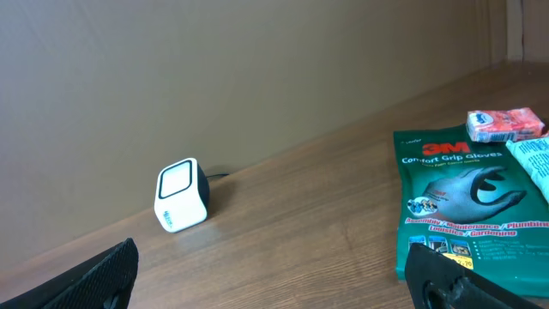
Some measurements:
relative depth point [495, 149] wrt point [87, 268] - 287 millimeters
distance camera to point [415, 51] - 579 millimeters
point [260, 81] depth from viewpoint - 573 millimeters
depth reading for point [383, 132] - 532 millimeters
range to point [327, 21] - 540 millimeters
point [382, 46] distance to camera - 568 millimeters
